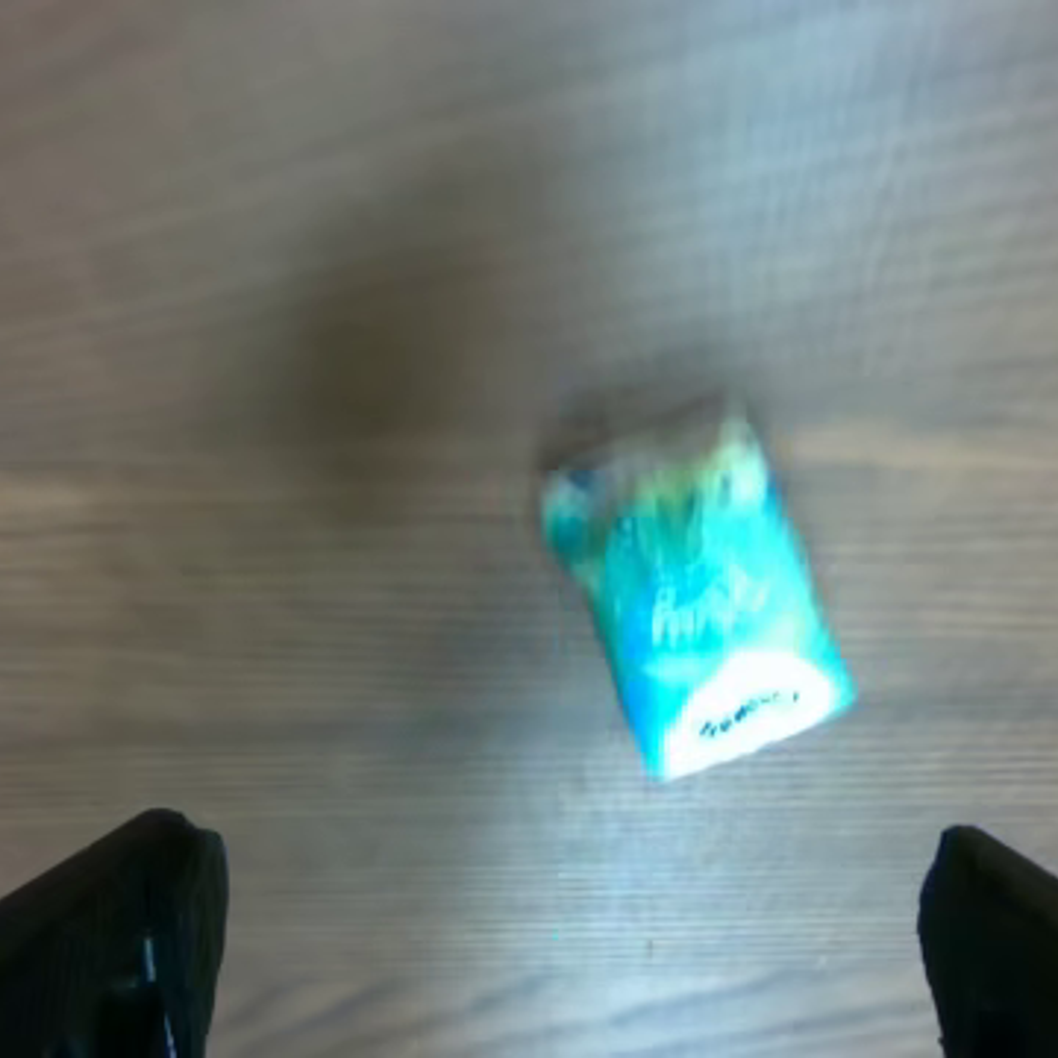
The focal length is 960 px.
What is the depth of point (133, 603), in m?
0.248
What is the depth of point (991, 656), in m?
0.249
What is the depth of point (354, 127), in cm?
21.1
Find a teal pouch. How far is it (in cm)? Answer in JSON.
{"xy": [671, 539], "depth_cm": 20.5}
